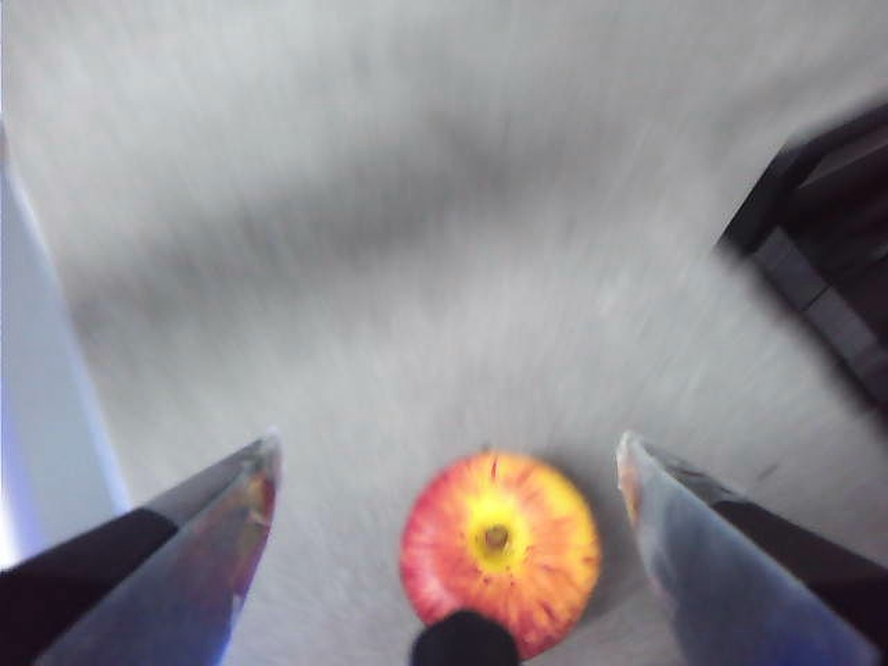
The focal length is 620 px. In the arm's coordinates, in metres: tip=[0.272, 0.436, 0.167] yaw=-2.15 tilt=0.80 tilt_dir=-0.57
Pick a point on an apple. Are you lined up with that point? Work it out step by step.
Apple: at (501, 534)
Where the gripper would land, going straight down: (454, 512)
Offset right in the image ≈ 0.016 m
Offset up in the image ≈ -0.008 m
Image right, in the arm's axes = (cos(yaw), sin(yaw)) = (cos(-2.15), sin(-2.15)) = (-0.547, -0.837)
Image up, in the arm's axes = (-sin(yaw), cos(yaw)) = (0.837, -0.547)
Move = offset right · image right + offset up · image up = 0.016 · (-0.547, -0.837) + (-0.008) · (0.837, -0.547) = (-0.015, -0.009) m
Target = tip + move = (0.272, 0.436) + (-0.015, -0.009) = (0.257, 0.427) m
Distance to move = √((-0.015)² + (-0.009)²) = 0.017 m
Lined up (within 0.02 m)? 0.017 < 0.02, so yes
